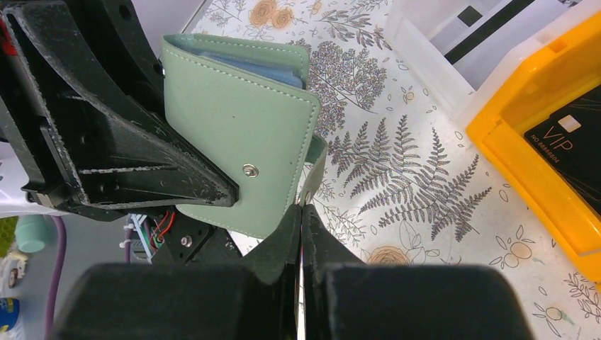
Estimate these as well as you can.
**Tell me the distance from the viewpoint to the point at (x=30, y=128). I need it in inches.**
about 5.8in

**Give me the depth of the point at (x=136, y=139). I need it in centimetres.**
about 15.8cm

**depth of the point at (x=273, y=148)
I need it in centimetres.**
about 15.1cm

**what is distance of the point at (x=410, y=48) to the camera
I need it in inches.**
about 10.1in

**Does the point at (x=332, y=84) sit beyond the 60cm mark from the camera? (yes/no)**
no

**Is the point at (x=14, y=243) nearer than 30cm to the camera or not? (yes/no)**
no

